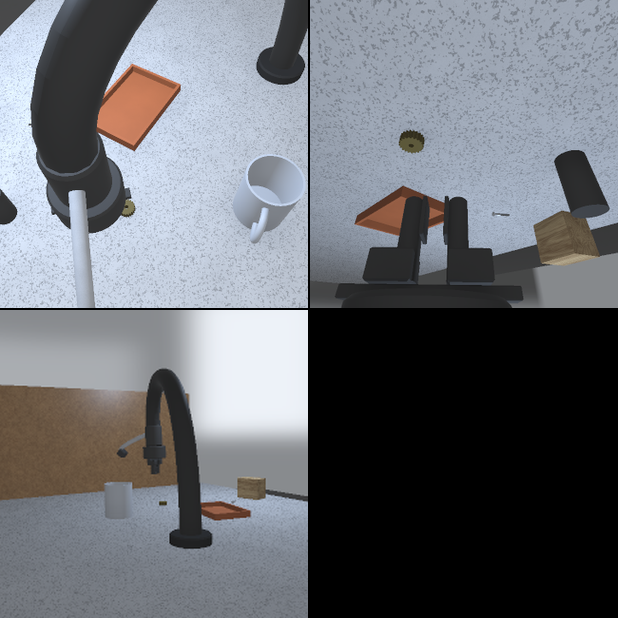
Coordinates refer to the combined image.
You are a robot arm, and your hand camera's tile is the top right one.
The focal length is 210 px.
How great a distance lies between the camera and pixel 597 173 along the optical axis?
0.28m

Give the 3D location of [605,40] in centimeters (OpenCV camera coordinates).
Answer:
(9.7, -7.7, 15.1)

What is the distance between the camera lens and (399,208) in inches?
14.21

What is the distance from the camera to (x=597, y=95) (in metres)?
0.19

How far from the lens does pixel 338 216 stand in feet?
1.30

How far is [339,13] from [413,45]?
4.9cm

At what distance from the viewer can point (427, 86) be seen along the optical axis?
0.18 m

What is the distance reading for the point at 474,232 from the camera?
1.536 ft

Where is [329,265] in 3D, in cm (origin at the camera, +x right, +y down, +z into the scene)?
(-51.0, 42.0, 76.8)

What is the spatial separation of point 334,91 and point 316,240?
0.52m

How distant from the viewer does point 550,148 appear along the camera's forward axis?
24.2 centimetres

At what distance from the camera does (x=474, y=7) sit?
13.3cm

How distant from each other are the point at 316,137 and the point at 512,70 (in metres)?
0.21

